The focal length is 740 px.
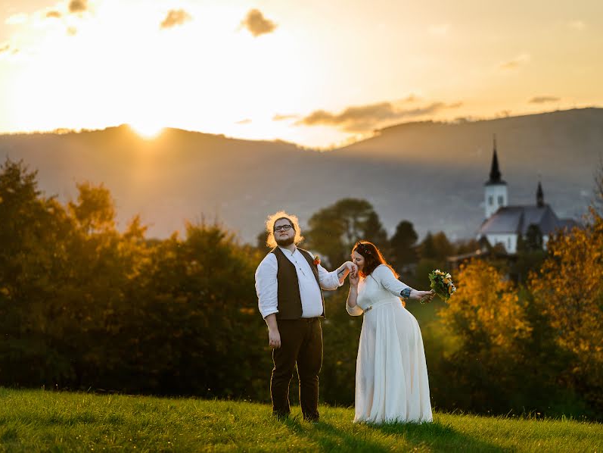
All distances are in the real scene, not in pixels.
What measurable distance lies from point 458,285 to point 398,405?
37.9 metres

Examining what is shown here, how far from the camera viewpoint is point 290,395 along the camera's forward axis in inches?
1038

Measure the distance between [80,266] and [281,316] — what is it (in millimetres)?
21935

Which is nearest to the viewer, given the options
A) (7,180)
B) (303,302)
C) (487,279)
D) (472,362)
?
(303,302)

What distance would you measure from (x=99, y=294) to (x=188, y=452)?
22.4 m

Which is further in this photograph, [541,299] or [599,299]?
[541,299]

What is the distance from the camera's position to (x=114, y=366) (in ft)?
93.2

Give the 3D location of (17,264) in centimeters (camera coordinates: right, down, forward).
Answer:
(-1053, 141, 2730)

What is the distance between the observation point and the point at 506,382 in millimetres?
35245

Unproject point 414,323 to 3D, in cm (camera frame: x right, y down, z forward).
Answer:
(147, 125, 958)

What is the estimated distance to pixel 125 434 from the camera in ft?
25.5

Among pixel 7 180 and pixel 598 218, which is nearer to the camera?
pixel 7 180

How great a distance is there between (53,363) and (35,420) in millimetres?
19522

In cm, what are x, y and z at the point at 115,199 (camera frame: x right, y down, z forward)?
(-863, -124, 3419)

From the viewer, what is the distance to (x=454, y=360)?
36.2 meters

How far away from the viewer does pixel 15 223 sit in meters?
27.9

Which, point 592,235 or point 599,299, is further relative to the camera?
point 592,235

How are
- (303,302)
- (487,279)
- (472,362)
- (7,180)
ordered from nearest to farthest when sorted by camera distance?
(303,302), (7,180), (472,362), (487,279)

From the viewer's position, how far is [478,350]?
3678 cm

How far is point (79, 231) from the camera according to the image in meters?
30.1

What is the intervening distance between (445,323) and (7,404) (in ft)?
105

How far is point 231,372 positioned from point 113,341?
4.95 m

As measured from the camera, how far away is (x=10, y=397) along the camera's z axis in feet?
33.4
